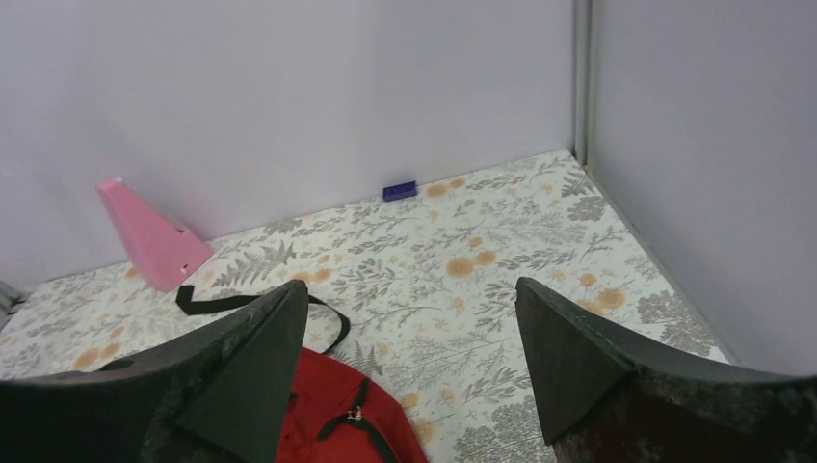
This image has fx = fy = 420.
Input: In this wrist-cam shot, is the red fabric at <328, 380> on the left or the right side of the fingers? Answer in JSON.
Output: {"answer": "left"}
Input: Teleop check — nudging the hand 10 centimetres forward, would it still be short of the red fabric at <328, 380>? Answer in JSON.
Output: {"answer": false}
